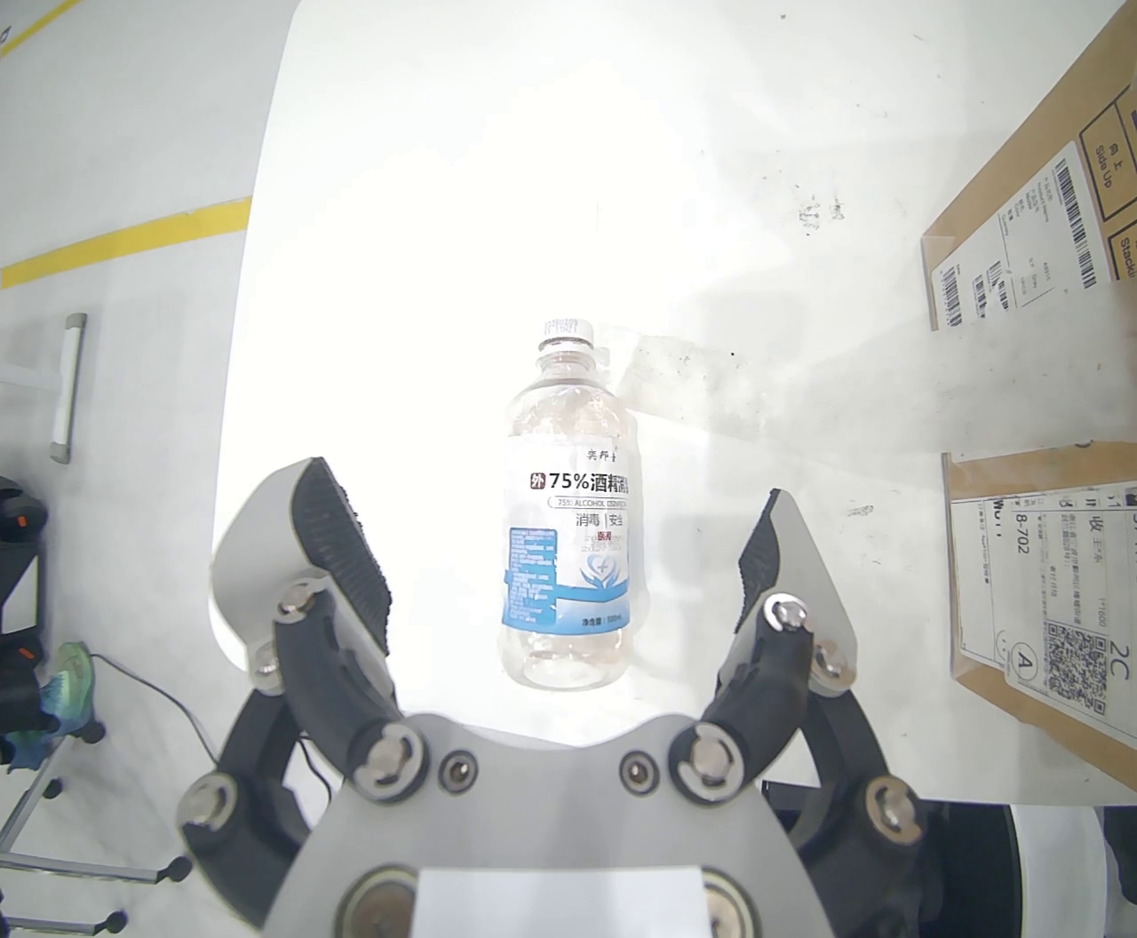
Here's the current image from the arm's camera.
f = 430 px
Q: Does the bottle at column 566, row 616 measure wider than 4 cm across? Yes or no?
A: Yes.
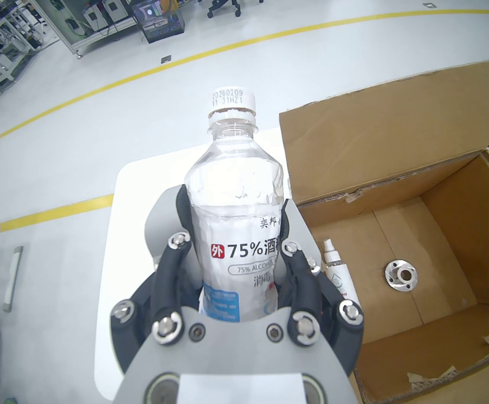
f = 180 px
Q: Does the round metal flange at column 401, row 275 measure wider than 4 cm across? Yes or no?
A: Yes.
